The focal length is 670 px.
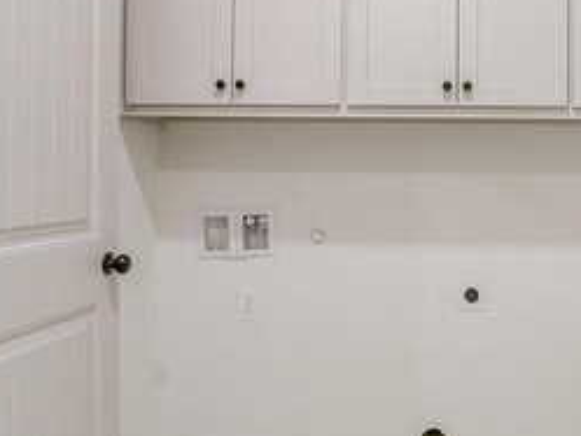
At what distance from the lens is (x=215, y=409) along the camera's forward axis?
2.73m

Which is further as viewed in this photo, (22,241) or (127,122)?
(127,122)

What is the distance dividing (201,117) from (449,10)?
929mm

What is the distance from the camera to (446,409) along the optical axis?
2.50 metres

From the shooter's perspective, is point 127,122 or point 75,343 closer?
point 75,343

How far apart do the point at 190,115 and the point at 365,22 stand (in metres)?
0.67

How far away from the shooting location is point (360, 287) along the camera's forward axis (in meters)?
2.57

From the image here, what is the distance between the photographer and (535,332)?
241 cm

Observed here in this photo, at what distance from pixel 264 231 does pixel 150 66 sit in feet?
2.35

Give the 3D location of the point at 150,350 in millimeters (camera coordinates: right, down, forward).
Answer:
(-481, 488, 2716)

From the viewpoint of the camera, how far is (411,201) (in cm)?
249

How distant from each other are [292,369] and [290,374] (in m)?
0.02

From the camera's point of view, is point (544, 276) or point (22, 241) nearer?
point (22, 241)

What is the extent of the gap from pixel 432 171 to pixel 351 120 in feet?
1.19

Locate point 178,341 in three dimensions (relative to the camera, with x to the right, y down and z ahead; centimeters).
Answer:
(-39, 47, 275)

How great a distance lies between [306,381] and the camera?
2641mm

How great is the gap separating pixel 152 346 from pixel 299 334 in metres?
0.54

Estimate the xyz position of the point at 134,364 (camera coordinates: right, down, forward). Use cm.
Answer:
(-51, 51, 260)

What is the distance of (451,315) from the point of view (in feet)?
8.16

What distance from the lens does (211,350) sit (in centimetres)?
273

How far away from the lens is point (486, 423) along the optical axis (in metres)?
2.46
